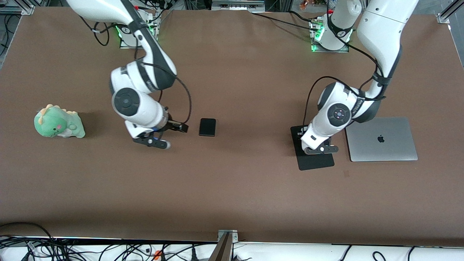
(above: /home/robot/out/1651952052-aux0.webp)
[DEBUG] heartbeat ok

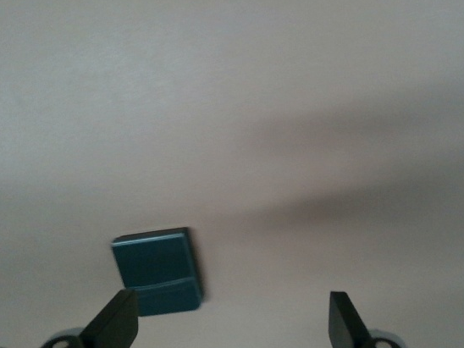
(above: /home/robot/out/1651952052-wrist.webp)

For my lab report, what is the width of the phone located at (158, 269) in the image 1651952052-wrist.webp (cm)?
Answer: From the image, the width of the phone located at (158, 269) in the image 1651952052-wrist.webp is estimated at 7.3 centimetres.
